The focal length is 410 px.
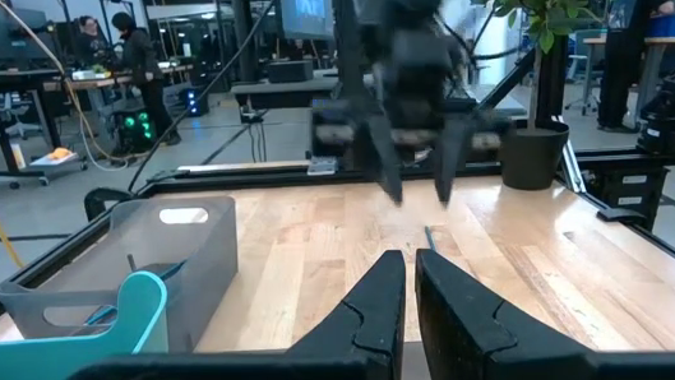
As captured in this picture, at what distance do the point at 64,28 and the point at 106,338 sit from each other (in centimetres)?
480.2

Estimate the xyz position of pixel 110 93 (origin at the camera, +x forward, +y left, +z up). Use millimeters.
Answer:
(4680, 2474, 1054)

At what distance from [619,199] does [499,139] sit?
1.799 feet

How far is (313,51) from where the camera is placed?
4.052 feet

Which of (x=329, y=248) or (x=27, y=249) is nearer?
(x=329, y=248)

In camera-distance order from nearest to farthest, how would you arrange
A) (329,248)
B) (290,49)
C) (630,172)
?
(329,248)
(630,172)
(290,49)

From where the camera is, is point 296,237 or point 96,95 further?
point 96,95

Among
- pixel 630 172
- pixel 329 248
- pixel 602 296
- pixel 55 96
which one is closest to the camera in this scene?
pixel 602 296

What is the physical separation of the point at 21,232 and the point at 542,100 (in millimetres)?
3259

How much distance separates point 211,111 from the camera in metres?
5.619

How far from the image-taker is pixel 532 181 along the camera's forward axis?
0.660 metres

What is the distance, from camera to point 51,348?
0.270 m

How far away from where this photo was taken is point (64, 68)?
3.873 meters

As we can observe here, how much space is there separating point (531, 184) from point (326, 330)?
67.9 centimetres

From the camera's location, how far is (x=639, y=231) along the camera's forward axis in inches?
19.71

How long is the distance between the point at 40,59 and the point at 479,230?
15.132 feet

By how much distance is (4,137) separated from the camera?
3691mm

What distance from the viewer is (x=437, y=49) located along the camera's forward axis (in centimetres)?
33.8

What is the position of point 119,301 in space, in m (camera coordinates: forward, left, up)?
(0.258, 0.132, -0.068)

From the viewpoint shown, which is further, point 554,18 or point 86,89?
point 86,89

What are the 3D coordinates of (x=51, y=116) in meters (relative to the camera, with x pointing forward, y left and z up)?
(3.931, 2.596, 0.669)

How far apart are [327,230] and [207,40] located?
4.959 m

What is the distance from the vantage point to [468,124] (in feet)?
1.167
